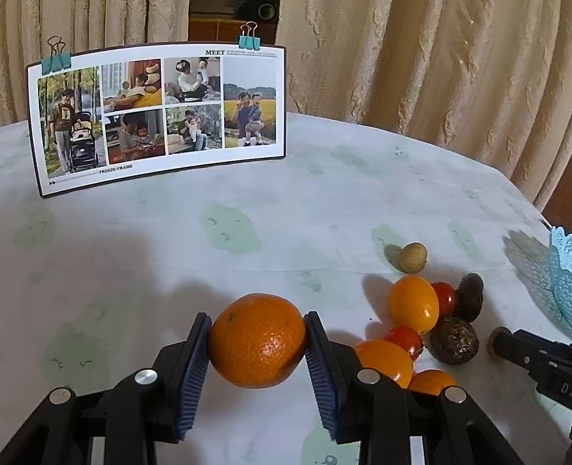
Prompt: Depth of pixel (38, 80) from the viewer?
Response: 0.184 m from the camera.

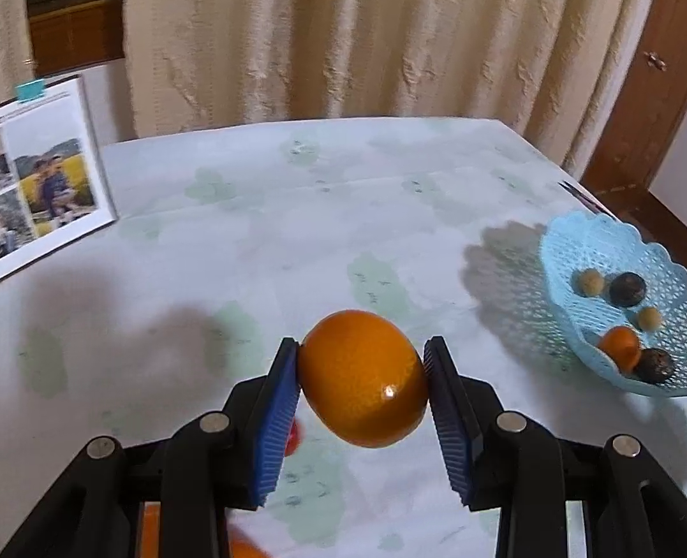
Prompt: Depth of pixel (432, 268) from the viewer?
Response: 0.338 m from the camera.

